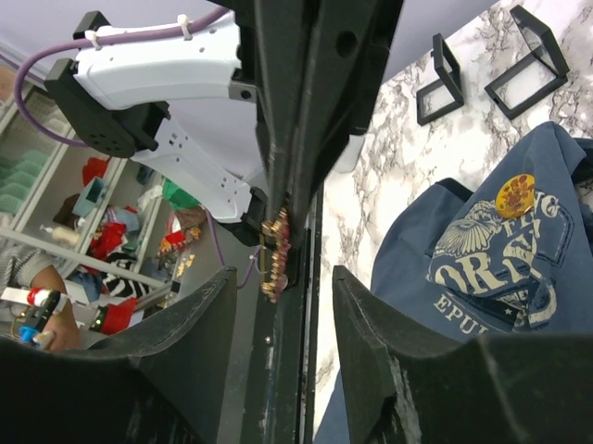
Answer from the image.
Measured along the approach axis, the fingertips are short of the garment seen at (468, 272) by 102 mm.
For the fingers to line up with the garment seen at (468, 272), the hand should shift 166 mm right.
